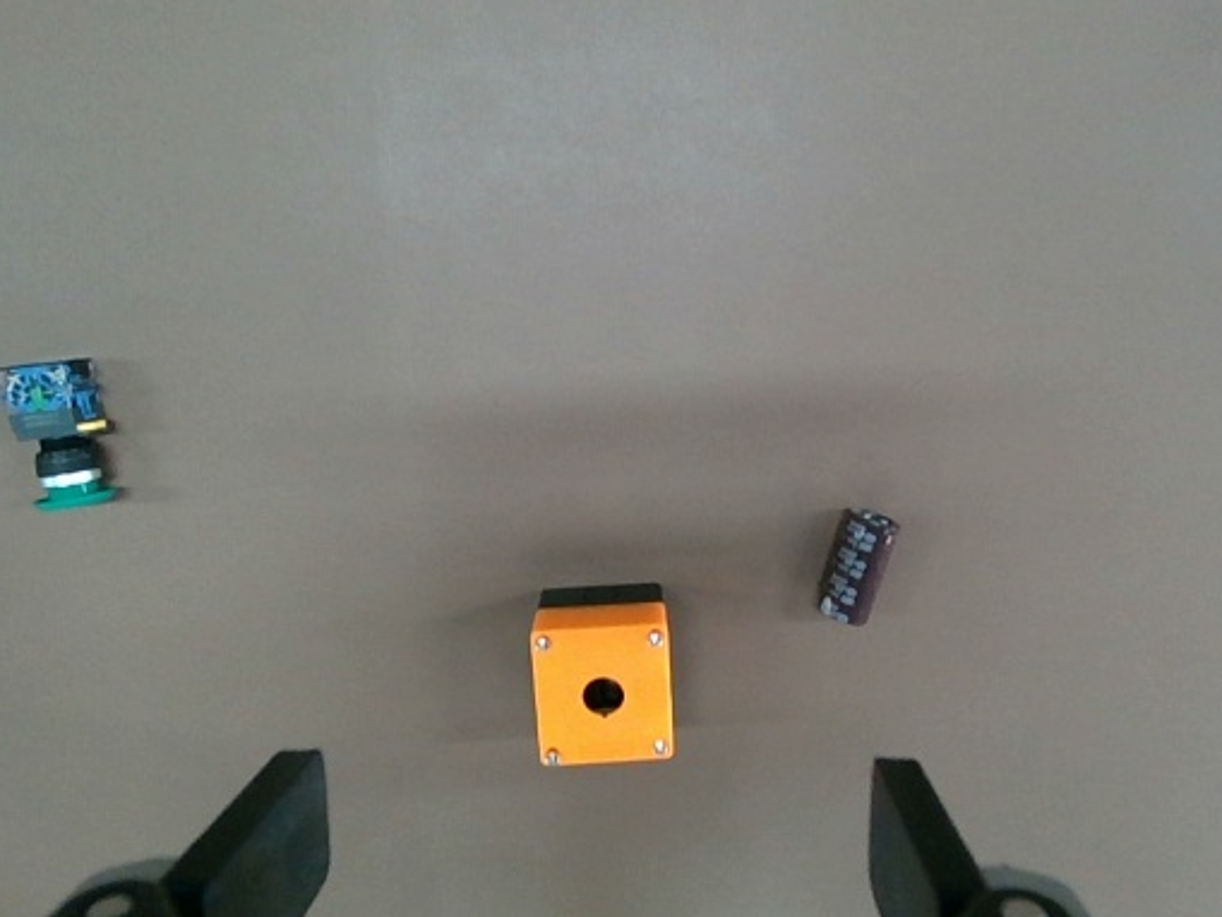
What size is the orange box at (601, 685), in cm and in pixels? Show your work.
Physical size ≈ 9.4 cm
Edge pixels: (596, 588), (605, 761)
Apparent size = √((605 − 596)² + (761 − 588)²) = 173 px
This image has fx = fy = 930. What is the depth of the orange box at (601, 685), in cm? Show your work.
Depth = focal length × physical size / apparent size = 930 × 9.4 / 173 = 50.5 cm
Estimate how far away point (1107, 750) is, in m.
0.586
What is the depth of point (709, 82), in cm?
48.7
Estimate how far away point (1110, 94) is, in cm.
49.8
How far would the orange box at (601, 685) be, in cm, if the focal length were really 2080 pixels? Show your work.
Depth = focal length × physical size / apparent size = 2080 × 9.4 / 173 = 113.0 cm
